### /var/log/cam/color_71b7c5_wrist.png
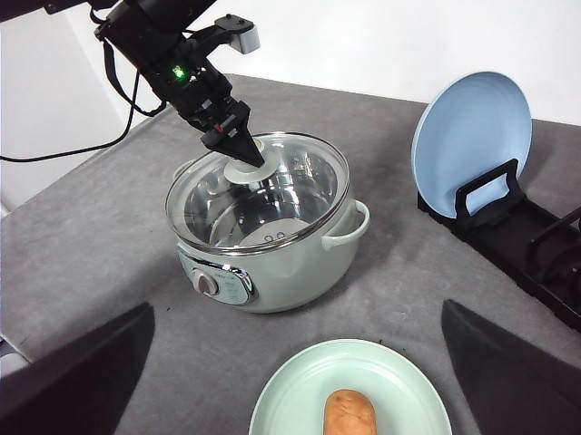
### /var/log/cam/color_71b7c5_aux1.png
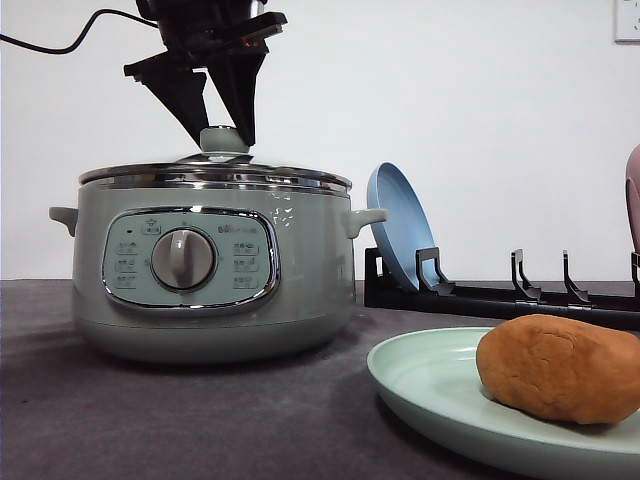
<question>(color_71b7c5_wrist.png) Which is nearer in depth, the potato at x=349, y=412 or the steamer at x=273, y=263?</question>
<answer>potato</answer>
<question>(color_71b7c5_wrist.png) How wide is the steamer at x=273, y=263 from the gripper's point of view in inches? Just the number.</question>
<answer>8.9</answer>
